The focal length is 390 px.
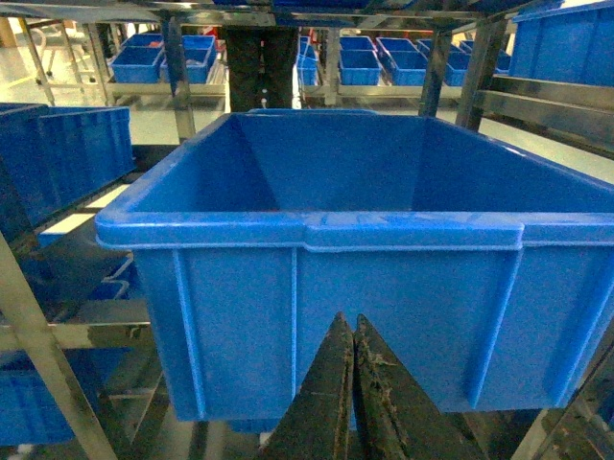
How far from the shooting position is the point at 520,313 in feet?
0.837

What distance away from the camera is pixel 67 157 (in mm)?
715

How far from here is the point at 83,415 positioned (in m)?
0.489

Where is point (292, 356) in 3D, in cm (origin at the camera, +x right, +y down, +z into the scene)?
(-1.5, 8.0, 25.6)

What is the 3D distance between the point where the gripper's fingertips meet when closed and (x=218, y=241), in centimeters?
12.6

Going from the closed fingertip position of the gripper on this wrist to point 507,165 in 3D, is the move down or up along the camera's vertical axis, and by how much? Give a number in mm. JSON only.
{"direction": "up", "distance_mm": 100}

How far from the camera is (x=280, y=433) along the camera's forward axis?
0.062m

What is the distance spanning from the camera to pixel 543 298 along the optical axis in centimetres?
25.1

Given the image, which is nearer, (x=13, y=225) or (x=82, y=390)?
(x=13, y=225)

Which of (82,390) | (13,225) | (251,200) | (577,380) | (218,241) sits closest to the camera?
(218,241)

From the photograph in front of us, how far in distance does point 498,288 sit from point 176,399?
0.770 feet

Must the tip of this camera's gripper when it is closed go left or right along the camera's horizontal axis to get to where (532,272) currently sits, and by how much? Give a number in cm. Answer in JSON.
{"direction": "right", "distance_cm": 12.8}

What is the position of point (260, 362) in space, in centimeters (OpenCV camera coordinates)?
(-3.6, 8.5, 26.0)

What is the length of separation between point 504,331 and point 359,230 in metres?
0.136

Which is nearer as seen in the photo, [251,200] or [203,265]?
[203,265]

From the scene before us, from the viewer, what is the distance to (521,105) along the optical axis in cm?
82.3

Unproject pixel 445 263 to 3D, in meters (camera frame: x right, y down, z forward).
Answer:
(0.079, 0.015, 0.231)

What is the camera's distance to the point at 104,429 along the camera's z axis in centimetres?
52.7

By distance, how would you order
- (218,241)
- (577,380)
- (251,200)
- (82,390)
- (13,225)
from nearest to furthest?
(218,241), (577,380), (13,225), (82,390), (251,200)

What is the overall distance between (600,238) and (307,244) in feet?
0.565

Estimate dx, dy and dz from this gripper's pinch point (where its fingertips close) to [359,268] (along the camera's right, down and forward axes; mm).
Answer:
(18, -5, 127)

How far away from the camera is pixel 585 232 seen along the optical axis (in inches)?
8.73

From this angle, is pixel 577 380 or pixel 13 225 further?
pixel 13 225

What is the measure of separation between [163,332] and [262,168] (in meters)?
0.466

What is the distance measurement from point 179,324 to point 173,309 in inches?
0.48

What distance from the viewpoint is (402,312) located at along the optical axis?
0.248 m

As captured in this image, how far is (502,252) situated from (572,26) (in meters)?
0.868
